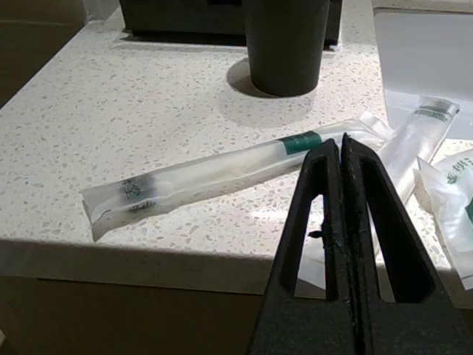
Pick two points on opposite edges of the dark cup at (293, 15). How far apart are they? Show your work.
Real span ≈ 6.4 cm
Opposite edges: (245, 17), (327, 14)
Span in pixels = sqrt((327 - 245)^2 + (17 - 14)^2) = 82 px
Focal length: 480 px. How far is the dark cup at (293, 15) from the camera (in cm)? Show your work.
Distance = focal length * real span / span in pixels = 480 * 6.4 / 82 = 37.5 cm
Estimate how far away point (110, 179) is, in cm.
32.6
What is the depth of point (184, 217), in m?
0.30
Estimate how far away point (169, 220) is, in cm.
29.8
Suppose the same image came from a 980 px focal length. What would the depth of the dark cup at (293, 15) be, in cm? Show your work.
Distance = focal length * real span / span in pixels = 980 * 6.4 / 82 = 76.5 cm
